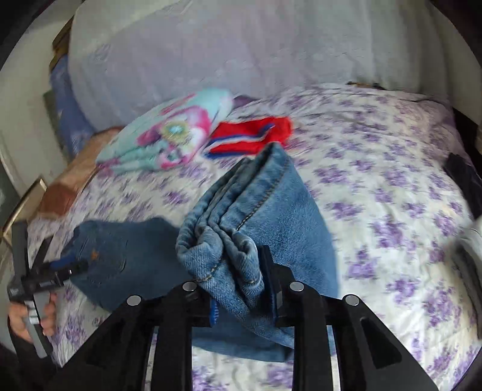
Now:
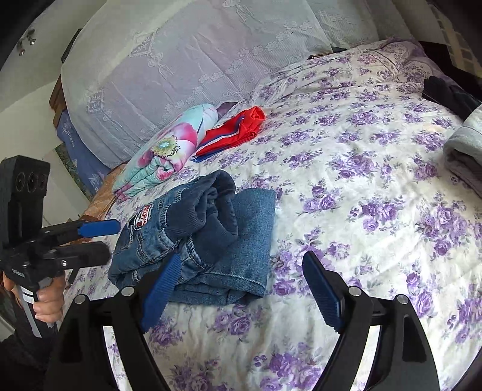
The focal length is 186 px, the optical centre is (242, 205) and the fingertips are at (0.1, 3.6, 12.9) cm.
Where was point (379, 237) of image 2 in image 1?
[402, 310]
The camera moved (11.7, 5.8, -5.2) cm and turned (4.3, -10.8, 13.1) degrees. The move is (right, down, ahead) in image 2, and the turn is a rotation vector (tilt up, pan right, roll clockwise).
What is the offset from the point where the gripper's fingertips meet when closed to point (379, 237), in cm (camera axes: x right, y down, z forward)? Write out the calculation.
In image 1: (402, 310)
Lens distortion: too large to triangulate
Depth by eye: about 13.7 cm
Right of the camera: about 12.8 cm
Down from the camera: about 3.0 cm
From the fingertips = (right, down, depth) - fingertips = (12.8, 3.0, 13.7) - (0.1, 3.6, 12.9) = (12.7, -0.6, 0.8) cm
If I closed now, would that point be between the fingertips? no
